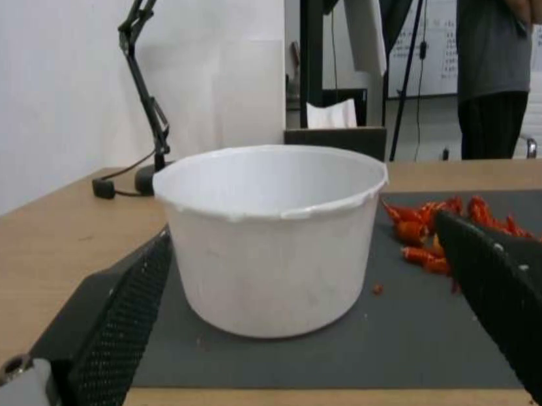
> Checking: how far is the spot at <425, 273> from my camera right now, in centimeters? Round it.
35 cm
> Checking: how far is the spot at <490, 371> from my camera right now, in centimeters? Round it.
23 cm
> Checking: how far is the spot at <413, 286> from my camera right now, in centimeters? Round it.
33 cm
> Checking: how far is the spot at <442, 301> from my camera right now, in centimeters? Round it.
31 cm
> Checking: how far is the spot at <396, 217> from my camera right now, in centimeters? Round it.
43 cm
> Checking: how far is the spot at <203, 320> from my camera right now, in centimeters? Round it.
28 cm
